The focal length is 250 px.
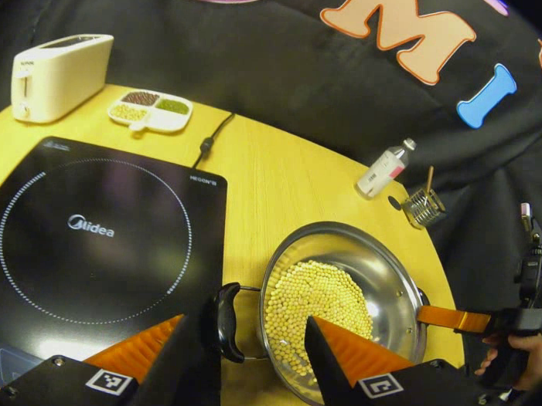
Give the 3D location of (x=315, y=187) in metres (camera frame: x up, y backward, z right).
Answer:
(0.033, -0.469, 0.085)

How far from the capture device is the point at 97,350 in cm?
11.0

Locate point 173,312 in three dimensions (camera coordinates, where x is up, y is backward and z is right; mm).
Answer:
(-96, -162, -74)

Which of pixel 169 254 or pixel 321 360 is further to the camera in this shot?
pixel 169 254

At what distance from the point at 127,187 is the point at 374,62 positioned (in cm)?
53.8

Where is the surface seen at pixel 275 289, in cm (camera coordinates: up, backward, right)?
(-11.1, -26.6, 0.7)

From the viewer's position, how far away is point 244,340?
21.2 centimetres

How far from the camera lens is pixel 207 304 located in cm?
18.1

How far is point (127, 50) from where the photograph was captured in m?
0.365

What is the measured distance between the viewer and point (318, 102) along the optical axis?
0.520m

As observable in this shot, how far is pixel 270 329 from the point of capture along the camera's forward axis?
0.750 ft

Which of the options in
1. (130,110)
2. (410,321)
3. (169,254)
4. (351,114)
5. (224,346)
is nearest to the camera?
(224,346)

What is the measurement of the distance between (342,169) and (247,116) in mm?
272

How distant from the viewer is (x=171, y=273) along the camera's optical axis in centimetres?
18.4

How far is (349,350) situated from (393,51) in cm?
59.3

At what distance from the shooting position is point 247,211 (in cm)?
34.1

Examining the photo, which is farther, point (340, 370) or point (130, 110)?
point (130, 110)

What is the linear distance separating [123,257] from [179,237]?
0.057 meters

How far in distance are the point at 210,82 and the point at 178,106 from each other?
0.338 ft

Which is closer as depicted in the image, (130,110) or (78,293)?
(78,293)

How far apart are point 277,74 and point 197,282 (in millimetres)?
478

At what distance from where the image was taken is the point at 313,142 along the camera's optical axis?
617 mm

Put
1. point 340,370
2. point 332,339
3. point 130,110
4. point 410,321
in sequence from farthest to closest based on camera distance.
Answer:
point 130,110, point 410,321, point 332,339, point 340,370
